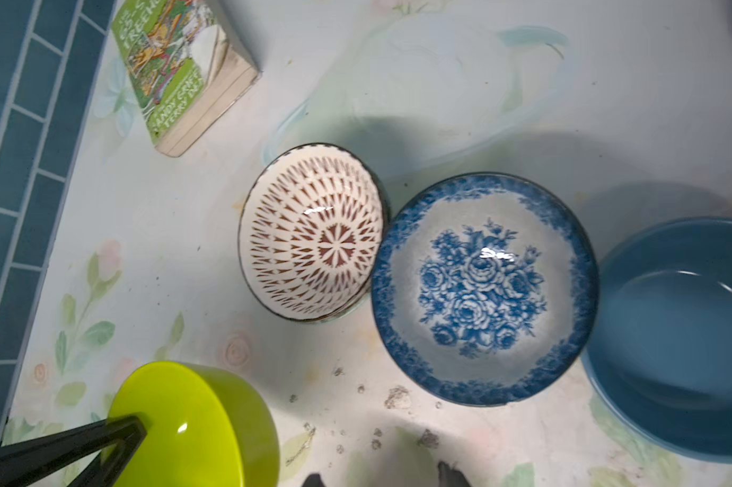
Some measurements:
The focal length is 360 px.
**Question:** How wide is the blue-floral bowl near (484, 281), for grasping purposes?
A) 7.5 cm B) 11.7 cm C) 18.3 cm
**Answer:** B

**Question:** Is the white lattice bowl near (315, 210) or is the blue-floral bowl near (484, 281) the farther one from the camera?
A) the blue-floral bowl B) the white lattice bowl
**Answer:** B

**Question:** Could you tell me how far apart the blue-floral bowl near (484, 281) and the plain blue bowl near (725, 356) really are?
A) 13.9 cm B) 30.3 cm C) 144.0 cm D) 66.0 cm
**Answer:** A

